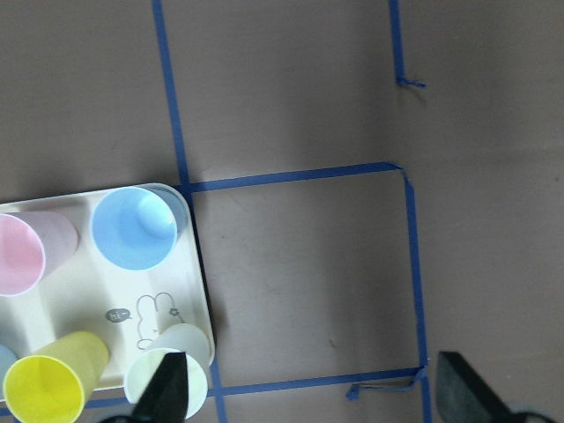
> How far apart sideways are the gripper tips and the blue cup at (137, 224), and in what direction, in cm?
left by 17.2cm
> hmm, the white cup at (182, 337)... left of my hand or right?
left
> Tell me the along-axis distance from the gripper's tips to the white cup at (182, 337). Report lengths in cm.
24.4cm
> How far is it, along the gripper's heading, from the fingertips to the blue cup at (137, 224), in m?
0.282m
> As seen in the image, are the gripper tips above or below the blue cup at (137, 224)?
below
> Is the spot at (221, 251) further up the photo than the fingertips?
yes
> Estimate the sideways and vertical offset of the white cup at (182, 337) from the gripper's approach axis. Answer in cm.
left by 11.7cm; down by 9.7cm
